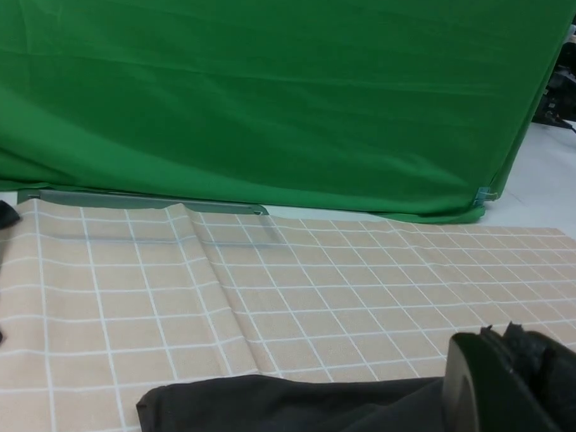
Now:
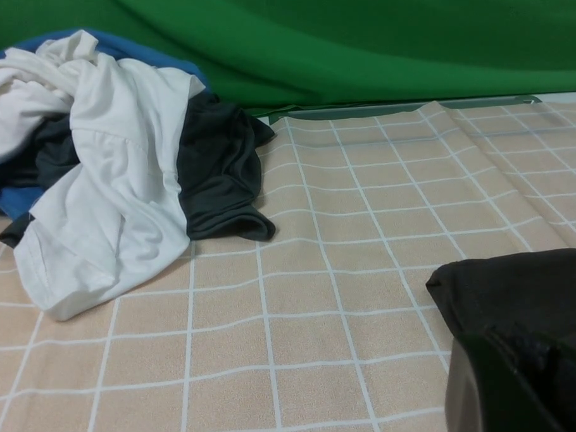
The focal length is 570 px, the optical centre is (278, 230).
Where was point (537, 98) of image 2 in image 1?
[265, 209]
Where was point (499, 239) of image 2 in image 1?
[207, 356]
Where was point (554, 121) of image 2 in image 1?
[273, 237]
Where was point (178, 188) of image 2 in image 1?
out of view
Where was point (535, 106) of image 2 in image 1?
[262, 218]
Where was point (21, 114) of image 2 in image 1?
out of view
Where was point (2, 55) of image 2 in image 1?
out of view
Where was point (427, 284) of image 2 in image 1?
[137, 405]
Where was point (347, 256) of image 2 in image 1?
[71, 370]
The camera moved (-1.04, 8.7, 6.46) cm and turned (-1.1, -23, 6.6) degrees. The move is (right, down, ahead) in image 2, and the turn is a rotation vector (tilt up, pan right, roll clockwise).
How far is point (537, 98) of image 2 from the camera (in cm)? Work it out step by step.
Match in image 1: (265, 209)
Lens distortion: small
Without the rotation = (265, 209) rotated by (1.1, 23, -6.6) degrees = (501, 184)
Shift in y = 184 − 98 = 86 px
Pixels from centre = 184 − 230 = -46 px
Depth = (focal length × move down − pixels from centre × move ahead) / shift = (570 × 8.7 − (-46) × 6.46) / 86 = (4959 − (-297.16)) / 86 = 5256.16 / 86 = 61.1 cm
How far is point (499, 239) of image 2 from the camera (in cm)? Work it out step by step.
Match in image 1: (207, 356)
Lens distortion: small
Without the rotation = (207, 356) rotated by (1.1, 23, -6.6) degrees = (455, 343)
Shift in y = 343 − 239 = 104 px
Pixels from centre = 343 − 230 = 113 px
Depth = (focal length × move down − pixels from centre × move ahead) / shift = (570 × 8.7 − 113 × 6.46) / 104 = (4959 − 729.98) / 104 = 4229.02 / 104 = 40.7 cm
